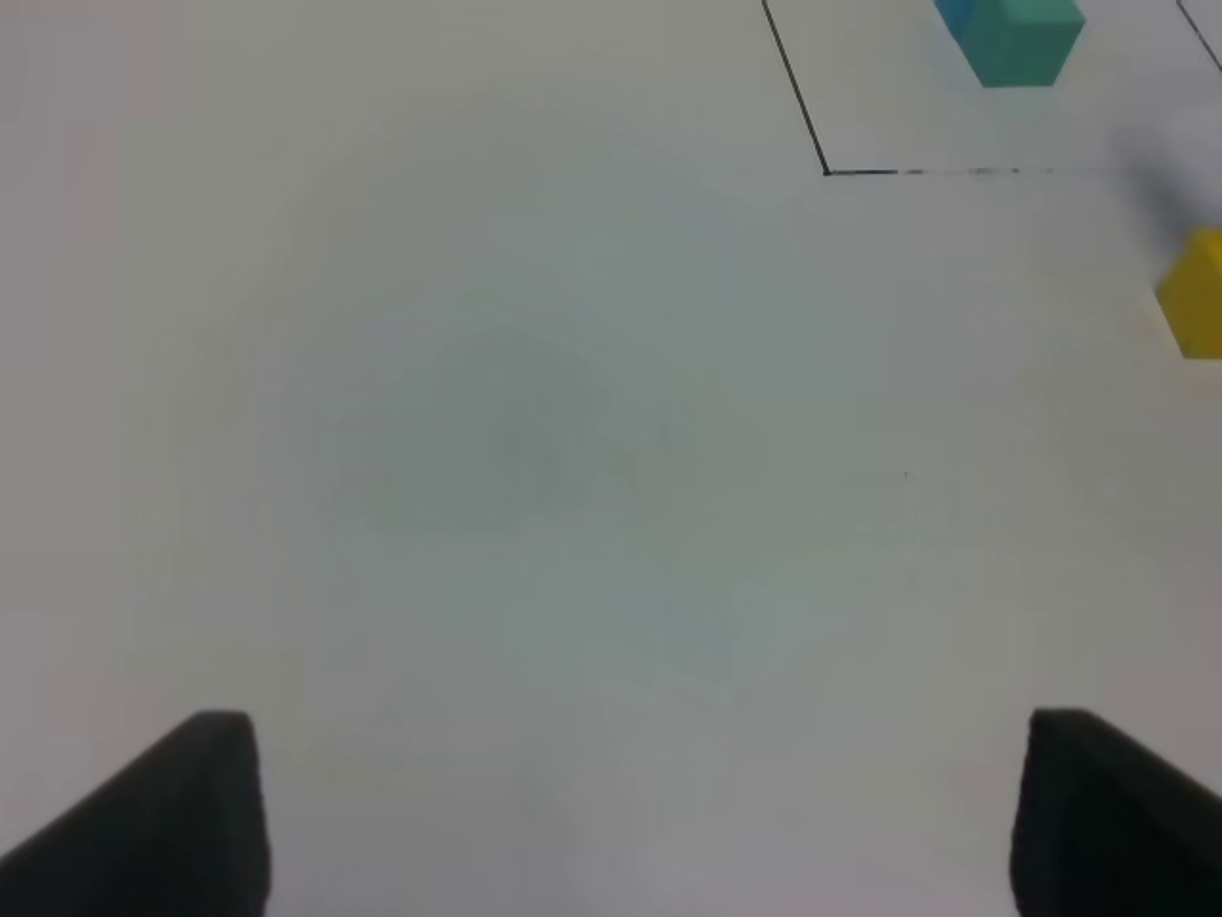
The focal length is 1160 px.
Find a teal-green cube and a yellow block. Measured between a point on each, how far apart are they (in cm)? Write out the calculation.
Teal-green cube: pixel (1016, 42), depth ≈ 58.7 cm
Yellow block: pixel (1190, 291), depth ≈ 48.7 cm
Gap in the image plane ≈ 14.3 cm
Depth gap = 58.7 − 48.7 = 10.0 cm
Straight-line distance = √(gap in the image plane² + depth gap²) = √(14.3² + 10.0²) = 17.4 cm
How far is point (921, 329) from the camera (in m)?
0.472
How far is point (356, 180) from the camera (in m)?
0.501
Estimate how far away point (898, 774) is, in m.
0.358
